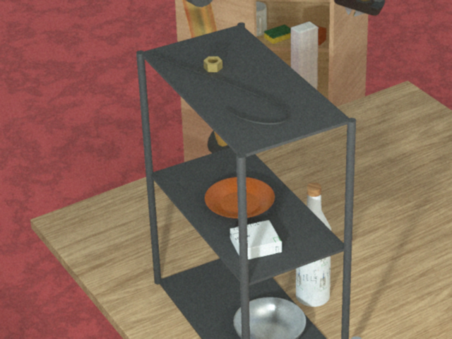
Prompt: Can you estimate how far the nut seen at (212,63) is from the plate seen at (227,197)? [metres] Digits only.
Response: 0.31

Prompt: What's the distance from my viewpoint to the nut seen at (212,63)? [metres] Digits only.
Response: 2.54

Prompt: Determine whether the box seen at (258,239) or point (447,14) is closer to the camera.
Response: box seen at (258,239)

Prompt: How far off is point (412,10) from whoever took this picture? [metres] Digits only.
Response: 5.86

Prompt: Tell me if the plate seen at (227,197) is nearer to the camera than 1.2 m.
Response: No

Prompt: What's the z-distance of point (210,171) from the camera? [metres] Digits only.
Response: 2.79

